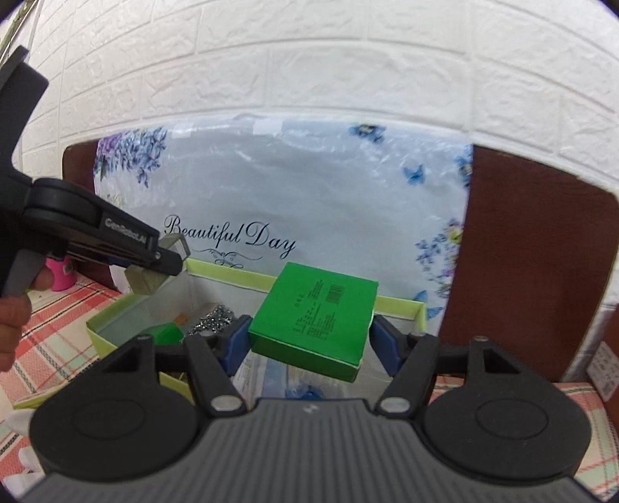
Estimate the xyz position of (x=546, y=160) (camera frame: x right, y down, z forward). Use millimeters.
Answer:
(228, -87, 196)

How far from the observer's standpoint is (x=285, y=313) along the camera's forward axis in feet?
0.451

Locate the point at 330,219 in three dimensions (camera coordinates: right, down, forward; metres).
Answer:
(0.019, -0.028, 0.260)

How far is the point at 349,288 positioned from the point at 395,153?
13.4 centimetres

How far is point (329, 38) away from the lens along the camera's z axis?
0.221 m

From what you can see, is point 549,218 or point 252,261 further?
point 252,261

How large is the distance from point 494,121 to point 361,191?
0.481 feet

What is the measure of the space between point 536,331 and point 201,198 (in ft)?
1.288

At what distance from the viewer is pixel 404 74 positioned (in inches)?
8.52

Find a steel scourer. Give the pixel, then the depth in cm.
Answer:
(211, 319), 23.2 cm

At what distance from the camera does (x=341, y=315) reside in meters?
0.138

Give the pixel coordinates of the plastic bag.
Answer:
(313, 382)

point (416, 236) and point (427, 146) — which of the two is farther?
point (416, 236)

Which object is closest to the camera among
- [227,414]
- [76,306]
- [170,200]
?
[227,414]

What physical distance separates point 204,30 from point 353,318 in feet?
1.125

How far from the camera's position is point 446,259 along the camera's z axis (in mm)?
240

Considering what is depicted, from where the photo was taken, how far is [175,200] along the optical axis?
30.2cm

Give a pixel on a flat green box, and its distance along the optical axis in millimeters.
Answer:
(313, 319), 135 millimeters

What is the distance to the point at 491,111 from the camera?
0.203 m

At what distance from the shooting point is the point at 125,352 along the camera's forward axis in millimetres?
72
